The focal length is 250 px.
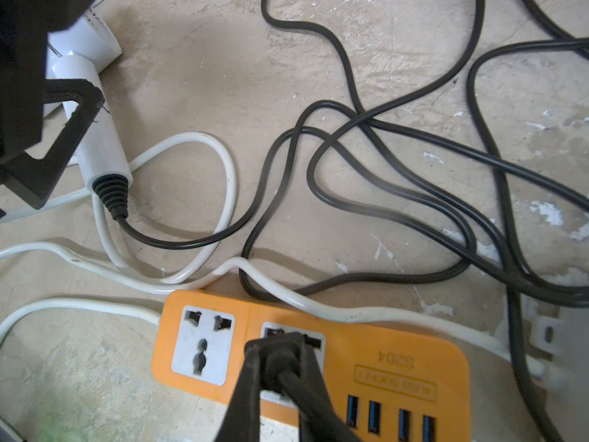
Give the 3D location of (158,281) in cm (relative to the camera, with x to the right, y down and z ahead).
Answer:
(-10.1, 4.1, 17.9)

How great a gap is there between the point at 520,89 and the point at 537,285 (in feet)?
0.374

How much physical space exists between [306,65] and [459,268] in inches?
6.92

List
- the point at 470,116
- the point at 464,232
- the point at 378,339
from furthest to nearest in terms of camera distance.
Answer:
the point at 470,116
the point at 464,232
the point at 378,339

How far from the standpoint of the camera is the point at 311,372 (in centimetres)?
8.1

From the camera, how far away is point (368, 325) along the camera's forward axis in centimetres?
12.8

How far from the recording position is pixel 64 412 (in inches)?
6.84

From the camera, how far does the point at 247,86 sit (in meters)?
0.216

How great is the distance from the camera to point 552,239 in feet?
0.497

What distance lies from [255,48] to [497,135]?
194 mm

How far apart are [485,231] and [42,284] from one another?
33.5 centimetres

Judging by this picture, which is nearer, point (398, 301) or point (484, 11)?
point (398, 301)

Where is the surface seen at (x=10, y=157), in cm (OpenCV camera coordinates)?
(-9.5, -2.0, 7.6)

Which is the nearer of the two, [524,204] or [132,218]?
[524,204]

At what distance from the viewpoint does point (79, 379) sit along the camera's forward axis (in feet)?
0.582

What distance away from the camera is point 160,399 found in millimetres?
164

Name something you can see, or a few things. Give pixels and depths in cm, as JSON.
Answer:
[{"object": "orange power strip", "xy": [382, 346], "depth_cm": 12.5}, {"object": "black plug", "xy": [274, 346], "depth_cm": 9.1}]

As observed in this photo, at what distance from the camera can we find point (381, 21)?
207mm
